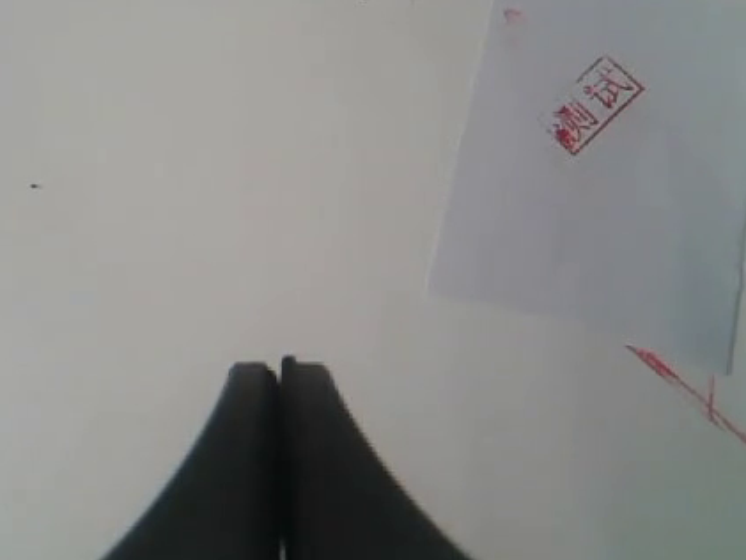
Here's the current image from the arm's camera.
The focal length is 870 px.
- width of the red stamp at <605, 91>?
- 1.9 cm
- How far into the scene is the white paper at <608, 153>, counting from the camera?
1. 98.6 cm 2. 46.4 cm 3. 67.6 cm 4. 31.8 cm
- 4
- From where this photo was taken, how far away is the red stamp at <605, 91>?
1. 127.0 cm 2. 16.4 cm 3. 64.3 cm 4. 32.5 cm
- 4
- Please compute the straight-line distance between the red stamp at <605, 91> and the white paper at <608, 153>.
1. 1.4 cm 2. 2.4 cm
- 2
